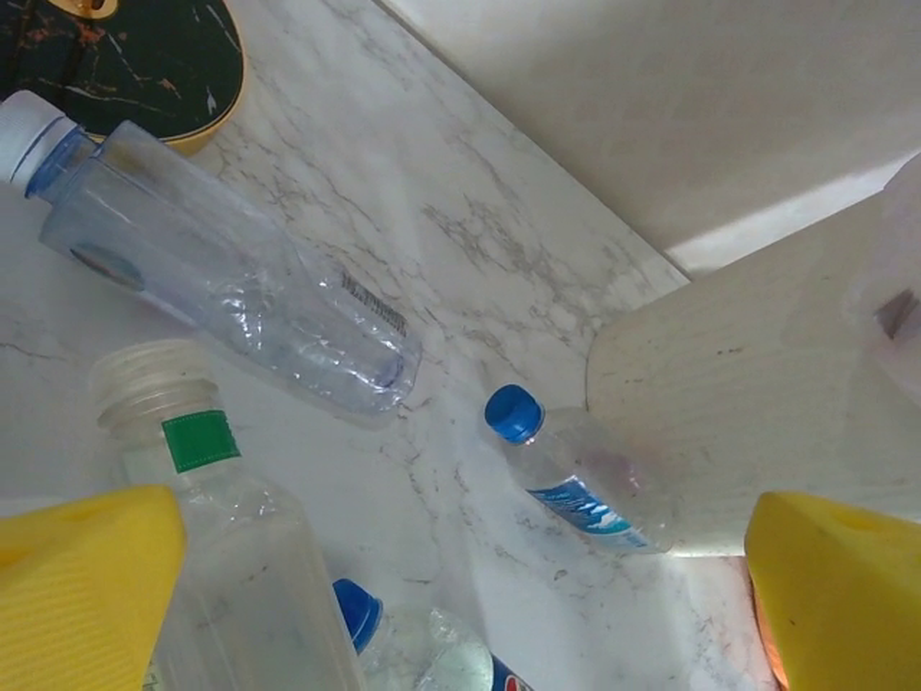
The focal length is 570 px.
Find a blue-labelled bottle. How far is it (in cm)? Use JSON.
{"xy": [567, 459], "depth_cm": 33.4}
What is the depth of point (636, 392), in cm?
42.4
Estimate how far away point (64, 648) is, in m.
0.069
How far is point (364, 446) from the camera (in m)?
0.291
